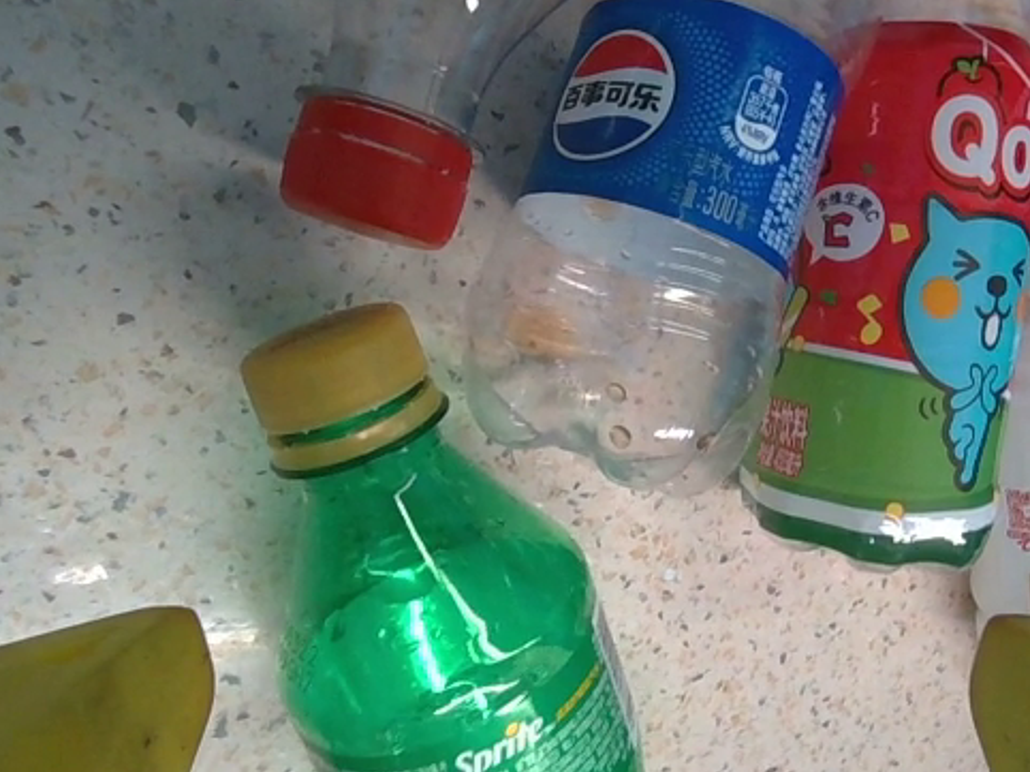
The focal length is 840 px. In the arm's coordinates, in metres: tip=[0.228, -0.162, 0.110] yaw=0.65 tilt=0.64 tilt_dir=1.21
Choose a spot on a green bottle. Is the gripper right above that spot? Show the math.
Green bottle: pixel (454, 676)
Where the gripper would land: (422, 521)
Error right in the picture ≈ 0.001 m
Error up in the picture ≈ -0.023 m
Picture right, in the arm's axes = (cos(yaw), sin(yaw)) = (cos(0.65), sin(0.65)) = (0.796, 0.605)
Picture up, in the arm's axes = (-sin(yaw), cos(yaw)) = (-0.605, 0.796)
Move = error right * picture right + error up * picture up = 0.001 * (0.796, 0.605) + (-0.023) * (-0.605, 0.796) = (0.015, -0.018) m
New position = tip + move = (0.228, -0.162) + (0.015, -0.018) = (0.243, -0.180) m
Length of the move = sqrt(0.015^2 + (-0.018)^2) = 0.023 m
Lined up (within 0.02 m)? 0.023 >= 0.02, so no
